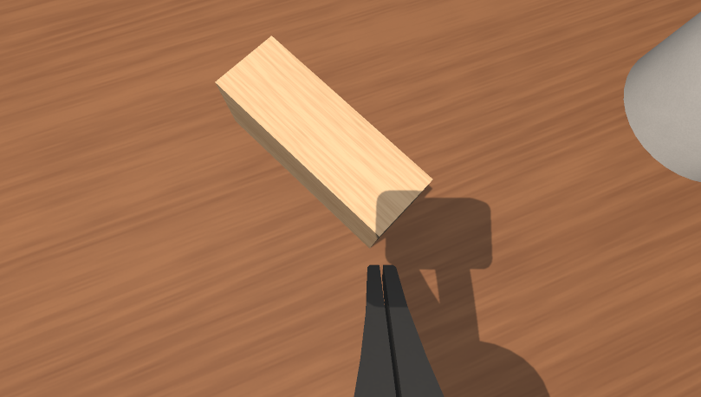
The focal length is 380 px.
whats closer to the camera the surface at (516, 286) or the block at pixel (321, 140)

The block at pixel (321, 140), it seems.

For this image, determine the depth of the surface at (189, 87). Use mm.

Roughly 197 millimeters from the viewpoint.

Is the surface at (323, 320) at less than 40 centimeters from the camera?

yes

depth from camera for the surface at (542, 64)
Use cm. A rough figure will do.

Estimated at 21 centimeters.

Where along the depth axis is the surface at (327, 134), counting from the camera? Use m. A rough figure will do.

0.16 meters or so.

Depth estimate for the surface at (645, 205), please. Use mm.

I'd estimate 194 millimeters.

